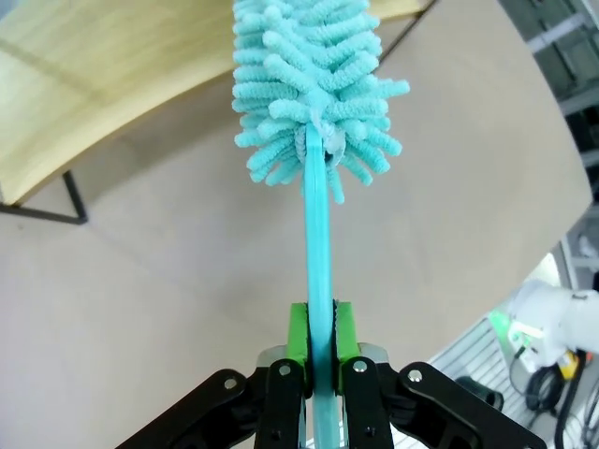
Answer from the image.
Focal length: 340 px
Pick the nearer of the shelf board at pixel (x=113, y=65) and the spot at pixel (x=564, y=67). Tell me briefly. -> The shelf board at pixel (x=113, y=65) is closest.
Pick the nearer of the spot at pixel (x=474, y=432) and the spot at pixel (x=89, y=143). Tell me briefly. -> The spot at pixel (x=474, y=432) is closest.
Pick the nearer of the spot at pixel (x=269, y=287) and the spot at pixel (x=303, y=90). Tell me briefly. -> The spot at pixel (x=303, y=90) is closest.
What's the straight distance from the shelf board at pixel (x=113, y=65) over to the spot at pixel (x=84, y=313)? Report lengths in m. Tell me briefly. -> roughly 0.288 m
